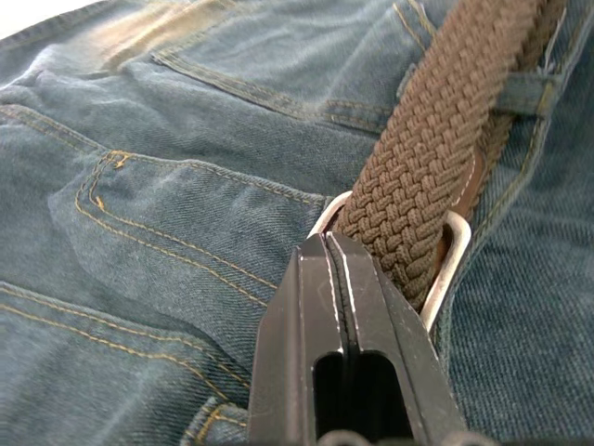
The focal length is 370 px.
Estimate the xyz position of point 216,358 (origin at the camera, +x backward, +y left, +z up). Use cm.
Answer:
(-9.6, 2.1, -3.5)

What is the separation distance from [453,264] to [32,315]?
13.4 centimetres

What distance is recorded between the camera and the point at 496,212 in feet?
0.36

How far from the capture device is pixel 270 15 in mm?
228

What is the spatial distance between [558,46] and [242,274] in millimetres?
137

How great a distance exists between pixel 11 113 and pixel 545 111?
0.26m

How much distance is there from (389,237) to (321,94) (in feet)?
0.29

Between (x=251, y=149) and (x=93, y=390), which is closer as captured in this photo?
(x=93, y=390)

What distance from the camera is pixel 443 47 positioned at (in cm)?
11.7

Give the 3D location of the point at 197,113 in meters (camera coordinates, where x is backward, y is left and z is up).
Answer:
(-0.167, 0.046, 0.050)

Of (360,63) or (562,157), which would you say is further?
(360,63)

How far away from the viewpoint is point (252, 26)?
0.23 m

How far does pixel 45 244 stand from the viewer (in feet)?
0.48

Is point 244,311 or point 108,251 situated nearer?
point 244,311

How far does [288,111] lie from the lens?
15.4 cm

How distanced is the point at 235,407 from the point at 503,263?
0.08 m

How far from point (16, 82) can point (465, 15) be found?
27.0cm

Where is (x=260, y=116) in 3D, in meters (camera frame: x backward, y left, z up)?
(-0.152, 0.016, 0.044)

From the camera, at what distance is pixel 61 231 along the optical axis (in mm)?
147

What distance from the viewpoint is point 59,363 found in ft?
0.36

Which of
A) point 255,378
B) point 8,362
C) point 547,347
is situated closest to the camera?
point 255,378

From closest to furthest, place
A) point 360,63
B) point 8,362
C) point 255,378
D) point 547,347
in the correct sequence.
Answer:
1. point 255,378
2. point 547,347
3. point 8,362
4. point 360,63

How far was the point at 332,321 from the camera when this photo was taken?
6.3 cm
